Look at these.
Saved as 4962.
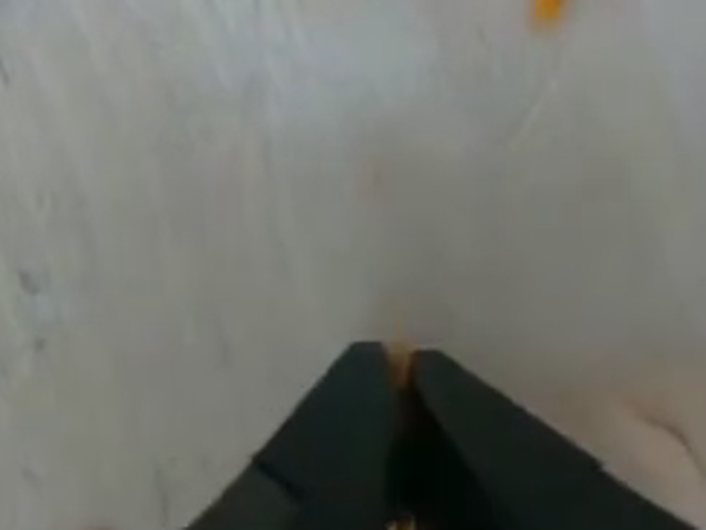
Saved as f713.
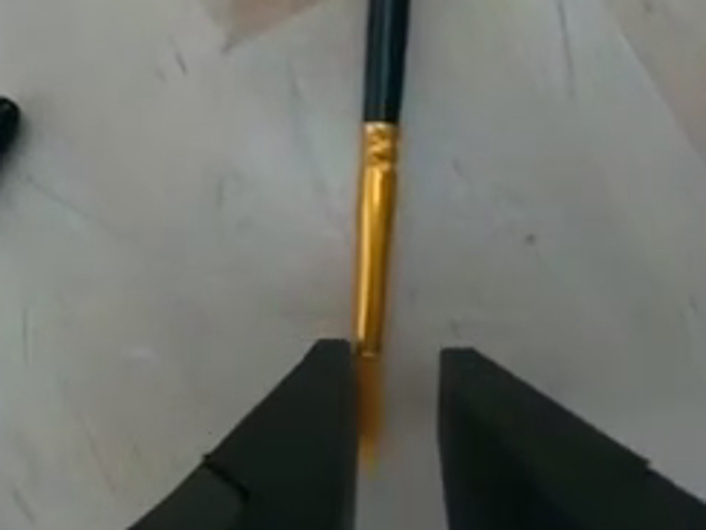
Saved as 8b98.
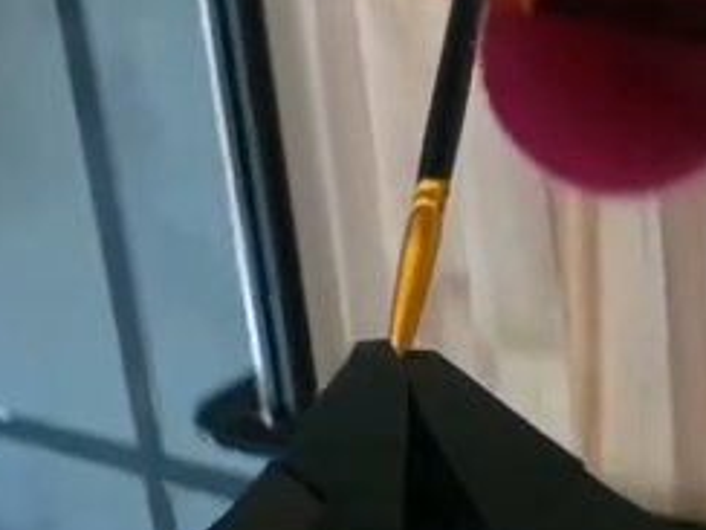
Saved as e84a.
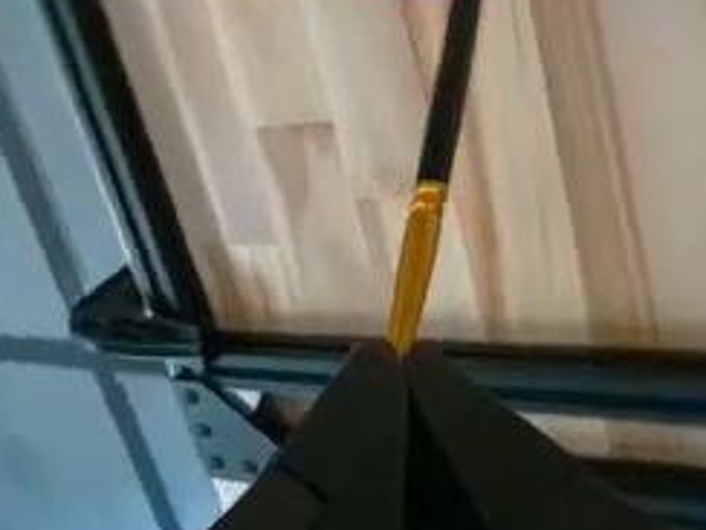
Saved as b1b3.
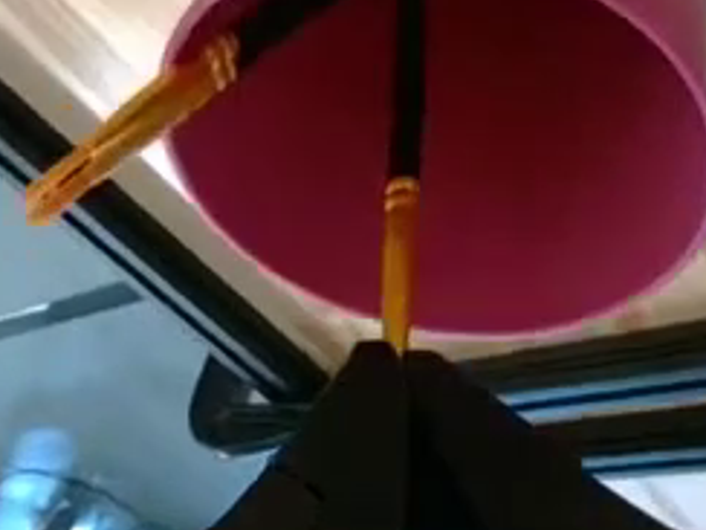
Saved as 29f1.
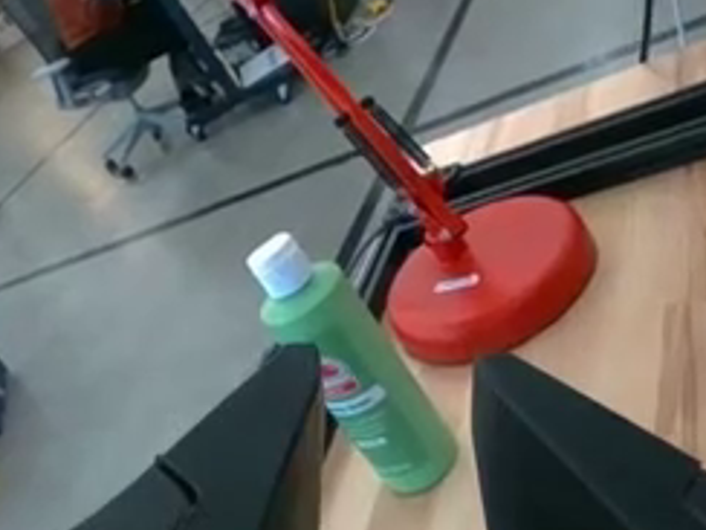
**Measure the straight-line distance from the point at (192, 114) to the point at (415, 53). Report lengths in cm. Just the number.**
118.8

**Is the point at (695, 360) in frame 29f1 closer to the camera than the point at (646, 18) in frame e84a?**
no

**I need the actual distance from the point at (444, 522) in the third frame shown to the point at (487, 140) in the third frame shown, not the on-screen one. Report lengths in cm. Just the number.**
33.4

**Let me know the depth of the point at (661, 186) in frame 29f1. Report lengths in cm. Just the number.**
64.2

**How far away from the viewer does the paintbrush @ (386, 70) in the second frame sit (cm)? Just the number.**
9.6

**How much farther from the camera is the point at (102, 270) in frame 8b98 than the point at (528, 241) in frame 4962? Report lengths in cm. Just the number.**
177.3

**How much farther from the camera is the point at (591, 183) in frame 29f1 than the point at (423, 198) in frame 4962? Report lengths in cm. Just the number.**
57.1

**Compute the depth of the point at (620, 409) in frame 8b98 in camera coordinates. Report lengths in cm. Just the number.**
40.9

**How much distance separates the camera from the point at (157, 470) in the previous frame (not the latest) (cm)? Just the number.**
285.9

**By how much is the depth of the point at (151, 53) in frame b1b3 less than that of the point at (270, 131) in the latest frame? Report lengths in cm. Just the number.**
372.2

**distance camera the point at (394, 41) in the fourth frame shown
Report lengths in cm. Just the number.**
34.0

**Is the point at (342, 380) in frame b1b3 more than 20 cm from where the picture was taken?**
no

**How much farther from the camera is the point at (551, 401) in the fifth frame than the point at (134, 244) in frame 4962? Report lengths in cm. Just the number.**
26.6

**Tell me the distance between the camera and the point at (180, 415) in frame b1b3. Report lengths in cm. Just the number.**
252.7

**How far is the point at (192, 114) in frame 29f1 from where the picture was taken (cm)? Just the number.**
444.3

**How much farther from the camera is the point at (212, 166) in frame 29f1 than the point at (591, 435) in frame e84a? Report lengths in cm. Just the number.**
366.2

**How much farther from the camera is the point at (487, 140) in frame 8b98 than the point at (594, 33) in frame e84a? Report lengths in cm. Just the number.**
9.8

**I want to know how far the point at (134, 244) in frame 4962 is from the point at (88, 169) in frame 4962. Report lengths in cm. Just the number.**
1.0

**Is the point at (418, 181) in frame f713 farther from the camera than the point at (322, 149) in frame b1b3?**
no

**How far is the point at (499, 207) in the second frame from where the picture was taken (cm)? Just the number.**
9.7

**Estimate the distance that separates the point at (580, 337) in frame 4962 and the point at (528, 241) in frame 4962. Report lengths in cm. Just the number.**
1.3

